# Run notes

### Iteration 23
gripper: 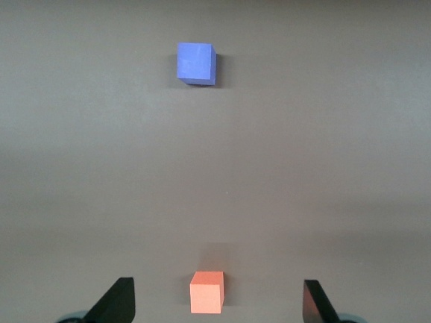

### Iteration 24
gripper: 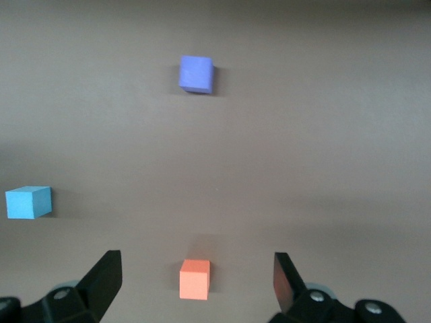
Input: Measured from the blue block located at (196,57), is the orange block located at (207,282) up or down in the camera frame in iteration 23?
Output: down
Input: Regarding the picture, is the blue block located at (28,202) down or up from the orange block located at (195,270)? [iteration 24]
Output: up
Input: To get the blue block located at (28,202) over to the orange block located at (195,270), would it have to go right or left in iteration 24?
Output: right
